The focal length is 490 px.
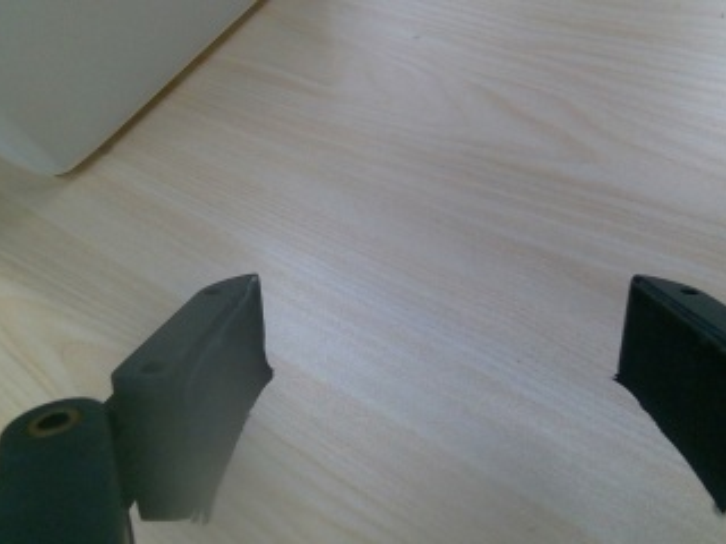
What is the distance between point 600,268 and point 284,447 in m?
0.124

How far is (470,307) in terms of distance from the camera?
0.172 metres

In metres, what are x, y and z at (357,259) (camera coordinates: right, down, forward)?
(-0.002, -0.005, 0.189)

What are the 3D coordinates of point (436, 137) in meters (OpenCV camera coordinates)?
(0.032, -0.058, 0.212)

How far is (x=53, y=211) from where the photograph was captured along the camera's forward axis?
0.743 feet

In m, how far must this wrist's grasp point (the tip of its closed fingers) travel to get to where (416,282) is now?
0.069

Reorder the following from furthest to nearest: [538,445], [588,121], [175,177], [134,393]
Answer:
[175,177] > [588,121] > [538,445] > [134,393]

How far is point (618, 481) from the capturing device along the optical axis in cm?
13.8

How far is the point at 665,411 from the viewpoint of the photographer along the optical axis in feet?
0.272

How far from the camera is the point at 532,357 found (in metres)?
0.160

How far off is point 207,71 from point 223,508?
8.15 inches

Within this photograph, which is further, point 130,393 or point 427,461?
point 427,461

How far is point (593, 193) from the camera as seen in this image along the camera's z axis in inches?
7.30

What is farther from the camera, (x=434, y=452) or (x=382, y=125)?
(x=382, y=125)

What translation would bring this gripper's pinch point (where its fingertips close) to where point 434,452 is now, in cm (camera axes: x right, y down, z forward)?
(0.5, 4.9, 4.0)

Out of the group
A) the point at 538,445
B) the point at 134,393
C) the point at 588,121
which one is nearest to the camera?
the point at 134,393

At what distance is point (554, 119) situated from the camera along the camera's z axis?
20.6 centimetres

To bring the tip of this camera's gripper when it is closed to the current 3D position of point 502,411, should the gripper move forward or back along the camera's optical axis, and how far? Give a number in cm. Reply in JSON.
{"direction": "forward", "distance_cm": 4.2}

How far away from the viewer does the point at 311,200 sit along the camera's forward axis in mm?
207

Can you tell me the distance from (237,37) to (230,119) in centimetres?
6.1

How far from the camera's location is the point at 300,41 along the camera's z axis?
25.8 cm

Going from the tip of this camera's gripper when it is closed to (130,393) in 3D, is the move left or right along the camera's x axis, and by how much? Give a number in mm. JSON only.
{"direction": "left", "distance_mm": 47}

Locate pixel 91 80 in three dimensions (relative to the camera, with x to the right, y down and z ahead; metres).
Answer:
(-0.115, -0.082, 0.218)

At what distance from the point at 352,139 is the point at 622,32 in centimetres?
13.9

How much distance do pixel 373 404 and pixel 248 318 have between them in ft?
0.264

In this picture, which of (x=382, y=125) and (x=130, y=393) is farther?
(x=382, y=125)

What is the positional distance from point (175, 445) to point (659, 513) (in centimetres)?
13.4
